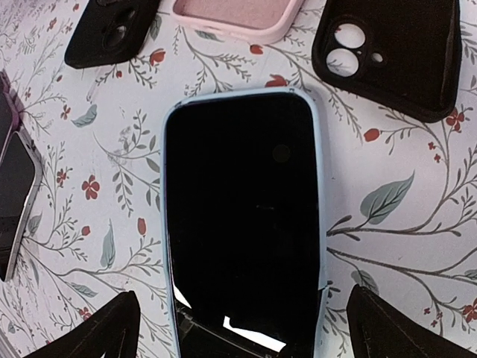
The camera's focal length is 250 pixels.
Q: Select down or up: on screen, which way is the phone at (242, 201) from the black case at (414, 33)?
[a] down [b] up
A: [a]
Q: Going by the photo, to move the phone at (242, 201) to where the black case at (414, 33) is, would you go right or left?
[a] right [b] left
A: [a]
